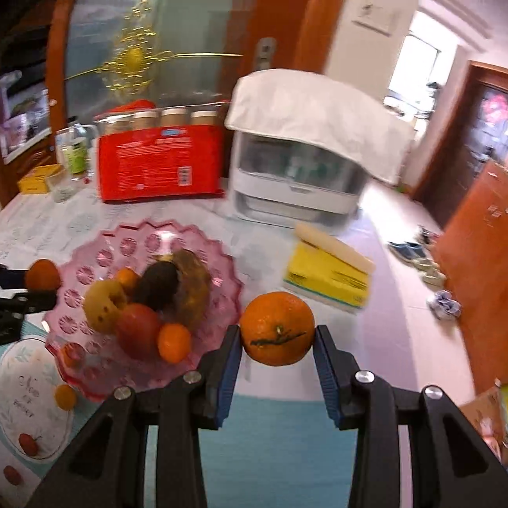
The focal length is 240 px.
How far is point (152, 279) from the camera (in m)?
0.28
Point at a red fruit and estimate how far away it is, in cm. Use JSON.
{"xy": [138, 325], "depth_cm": 22.7}
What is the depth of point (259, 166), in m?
0.39
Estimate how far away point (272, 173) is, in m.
0.40
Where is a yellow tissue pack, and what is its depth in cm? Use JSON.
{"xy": [314, 270], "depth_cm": 35.1}
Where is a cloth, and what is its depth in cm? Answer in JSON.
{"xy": [310, 108], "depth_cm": 30.1}
